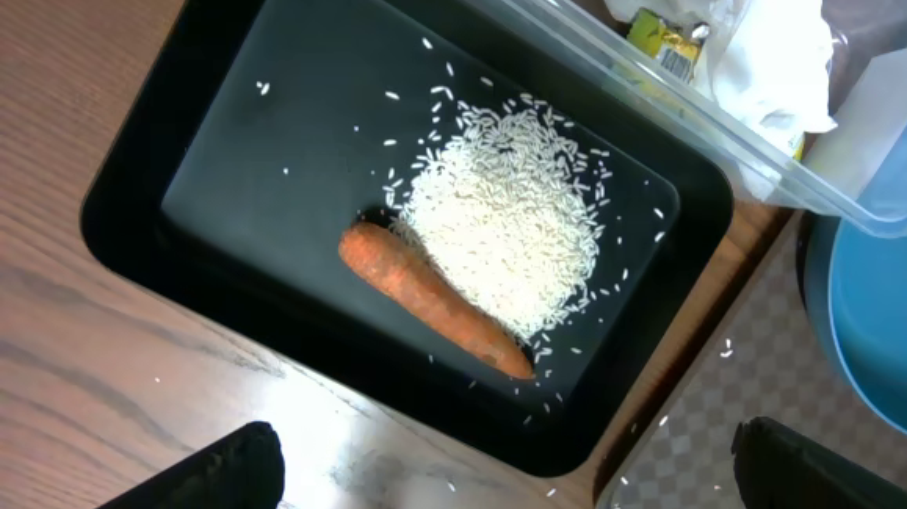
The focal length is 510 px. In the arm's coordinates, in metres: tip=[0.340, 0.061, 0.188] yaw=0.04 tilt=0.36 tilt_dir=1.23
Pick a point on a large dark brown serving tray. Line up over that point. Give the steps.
Large dark brown serving tray: pixel (213, 227)
Going straight down, the gripper lands at: (457, 288)
Offset right in the picture: about -0.128 m
Offset up in the picture: about 0.031 m
Picture right, in the arm's axes = (cos(yaw), sin(yaw)) = (cos(0.04), sin(0.04)) = (0.999, 0.040)
Picture up, in the arm's axes = (-sin(yaw), cos(yaw)) = (-0.040, 0.999)
Move = offset right * picture right + offset up * picture up = -0.128 * (0.999, 0.040) + 0.031 * (-0.040, 0.999) = (-0.129, 0.026) m
Target = tip + move = (0.340, 0.061) + (-0.129, 0.026) = (0.211, 0.087) m
Distance to move = sqrt((-0.129)^2 + 0.026^2) = 0.132 m
Lined up to begin with (within 0.02 m)? 0.132 >= 0.02, so no
